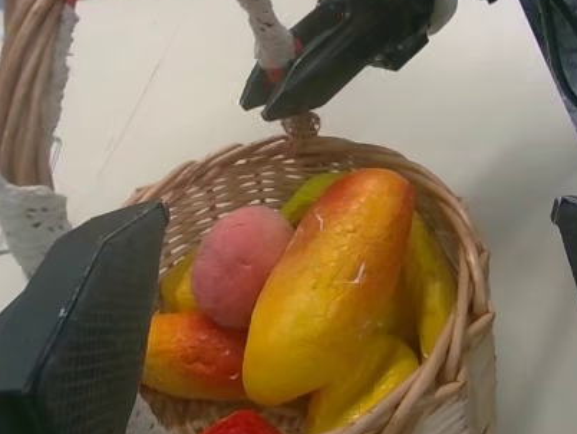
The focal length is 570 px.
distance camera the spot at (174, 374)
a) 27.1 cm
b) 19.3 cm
a) 27.1 cm
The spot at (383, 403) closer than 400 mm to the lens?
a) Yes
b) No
a) Yes
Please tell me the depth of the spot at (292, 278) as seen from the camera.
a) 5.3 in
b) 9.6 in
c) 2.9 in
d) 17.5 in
b) 9.6 in
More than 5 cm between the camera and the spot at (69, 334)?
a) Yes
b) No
a) Yes
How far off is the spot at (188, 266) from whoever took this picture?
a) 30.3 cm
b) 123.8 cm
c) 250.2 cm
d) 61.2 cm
a) 30.3 cm
